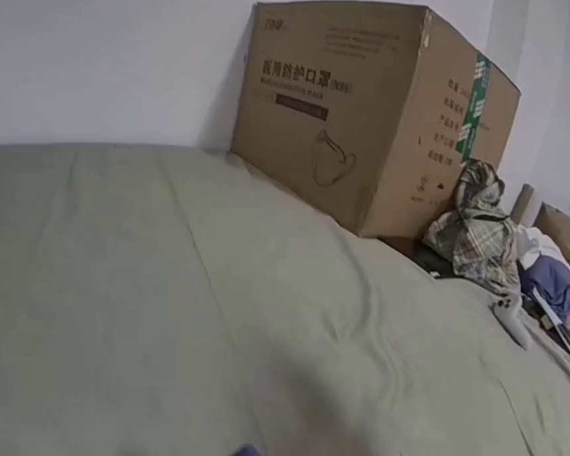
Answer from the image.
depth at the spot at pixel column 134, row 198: 63.5 centimetres
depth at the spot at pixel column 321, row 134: 91.8 centimetres
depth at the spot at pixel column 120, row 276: 40.5 centimetres
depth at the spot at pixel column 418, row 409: 37.4 centimetres
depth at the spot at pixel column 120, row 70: 93.4 centimetres
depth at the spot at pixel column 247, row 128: 117.4 centimetres
